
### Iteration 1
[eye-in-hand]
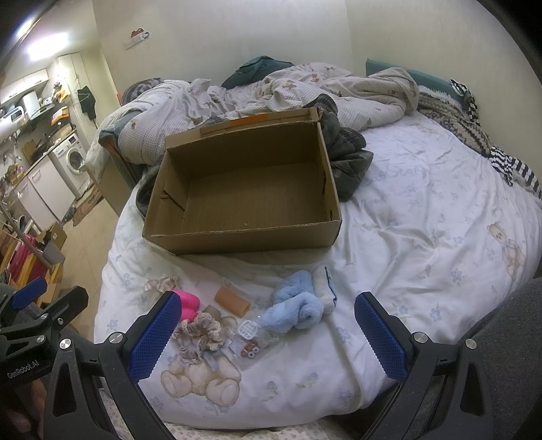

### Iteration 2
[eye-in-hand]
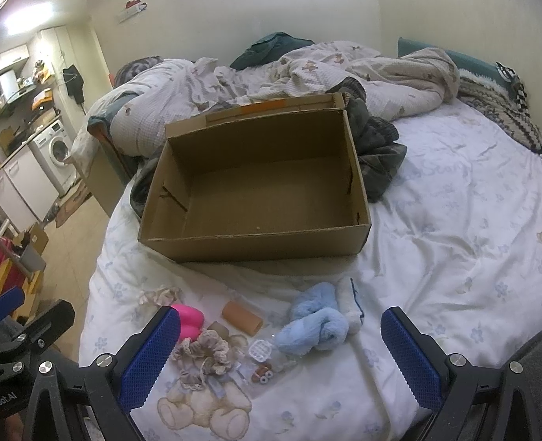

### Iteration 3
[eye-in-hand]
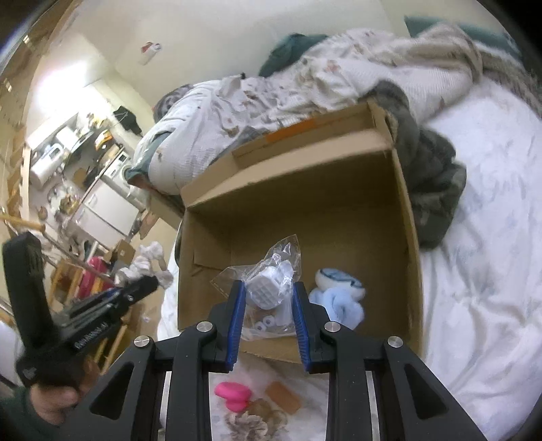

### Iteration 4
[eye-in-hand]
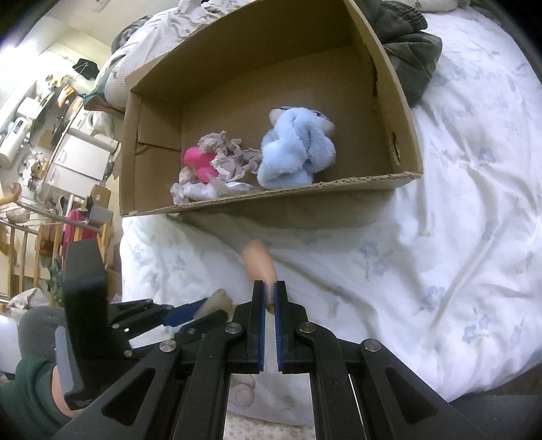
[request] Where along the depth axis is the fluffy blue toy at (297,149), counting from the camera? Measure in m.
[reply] Around 0.130 m.
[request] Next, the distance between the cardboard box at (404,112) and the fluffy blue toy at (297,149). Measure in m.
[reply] Around 0.074 m.
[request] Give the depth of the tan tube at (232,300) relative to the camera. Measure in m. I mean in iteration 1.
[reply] 0.278 m.
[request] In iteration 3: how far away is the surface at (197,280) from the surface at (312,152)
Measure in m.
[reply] Around 0.243 m, point to point.
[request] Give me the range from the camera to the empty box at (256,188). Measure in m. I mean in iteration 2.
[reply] That's 0.404 m.
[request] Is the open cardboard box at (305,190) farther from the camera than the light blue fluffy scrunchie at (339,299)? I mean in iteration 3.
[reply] yes
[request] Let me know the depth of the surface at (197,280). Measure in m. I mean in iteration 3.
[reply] The camera is 0.293 m from the surface at (197,280).
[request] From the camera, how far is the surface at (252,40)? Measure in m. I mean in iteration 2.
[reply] It's about 1.341 m away.
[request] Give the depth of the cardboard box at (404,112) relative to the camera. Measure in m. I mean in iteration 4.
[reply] Estimated at 0.074 m.
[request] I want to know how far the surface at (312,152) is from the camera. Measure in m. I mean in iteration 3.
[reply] Roughly 0.253 m.
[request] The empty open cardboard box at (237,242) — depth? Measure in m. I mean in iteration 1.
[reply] Close to 0.289 m.
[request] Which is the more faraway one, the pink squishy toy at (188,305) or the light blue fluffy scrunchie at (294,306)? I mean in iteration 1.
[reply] The more distant is the pink squishy toy.
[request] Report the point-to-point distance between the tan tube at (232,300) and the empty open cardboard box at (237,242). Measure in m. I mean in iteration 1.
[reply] That's roughly 0.081 m.
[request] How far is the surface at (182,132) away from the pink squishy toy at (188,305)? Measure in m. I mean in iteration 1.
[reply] Around 0.368 m.
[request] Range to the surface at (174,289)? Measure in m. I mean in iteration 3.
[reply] I'd estimate 0.445 m.
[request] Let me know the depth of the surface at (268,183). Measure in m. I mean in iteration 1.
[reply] Close to 0.392 m.
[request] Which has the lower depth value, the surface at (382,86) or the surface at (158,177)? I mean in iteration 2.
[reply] The surface at (158,177) is nearer.
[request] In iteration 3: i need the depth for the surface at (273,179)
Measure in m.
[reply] Maybe 0.220 m.
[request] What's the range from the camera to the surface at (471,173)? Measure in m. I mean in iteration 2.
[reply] The surface at (471,173) sits about 0.371 m away.
